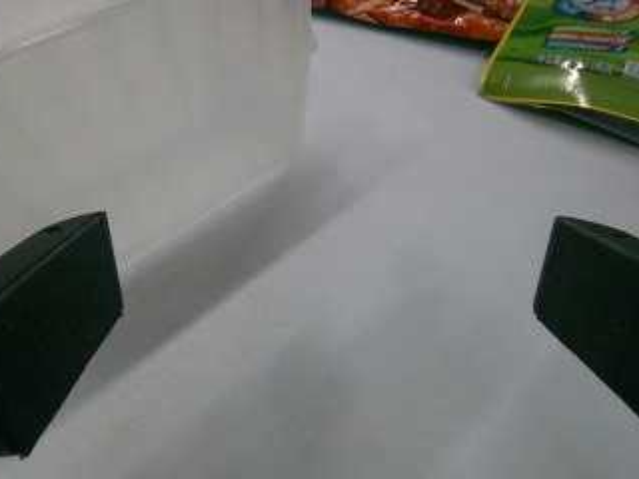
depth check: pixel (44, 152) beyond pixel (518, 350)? no
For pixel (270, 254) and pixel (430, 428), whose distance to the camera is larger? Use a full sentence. As for pixel (270, 254) and pixel (430, 428), the farther away is pixel (270, 254).
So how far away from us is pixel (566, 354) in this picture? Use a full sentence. From where the picture was taken, pixel (566, 354) is about 14.9 cm away.
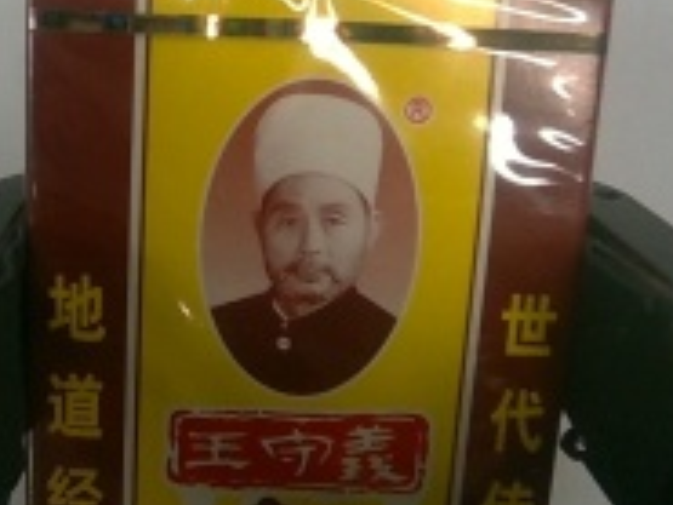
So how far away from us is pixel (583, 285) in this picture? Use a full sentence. From where the picture was taken, pixel (583, 285) is about 8.7 cm away.
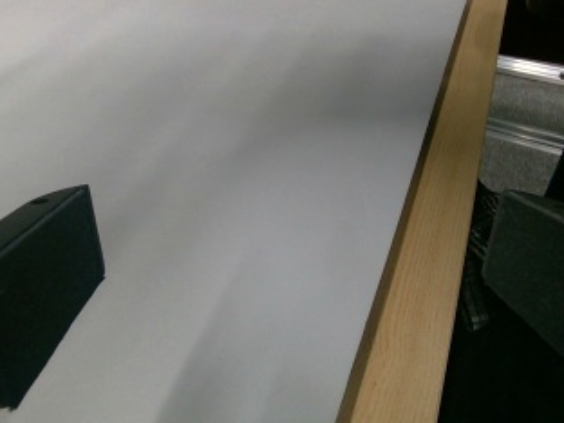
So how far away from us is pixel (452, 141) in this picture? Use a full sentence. From where the picture was taken, pixel (452, 141) is about 23.1 cm away.
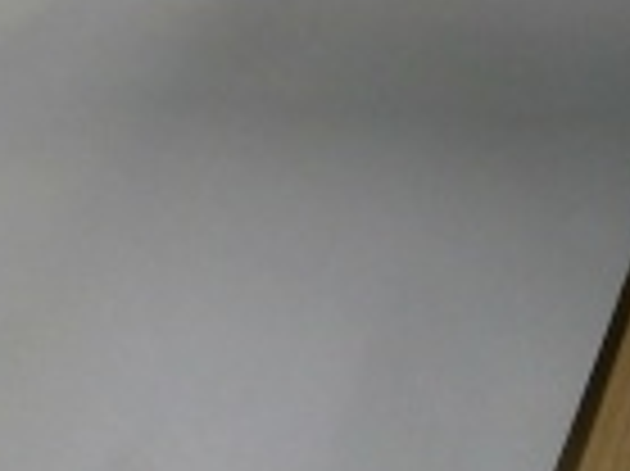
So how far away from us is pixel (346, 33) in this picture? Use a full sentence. From where the picture was taken, pixel (346, 33) is about 23.7 cm away.
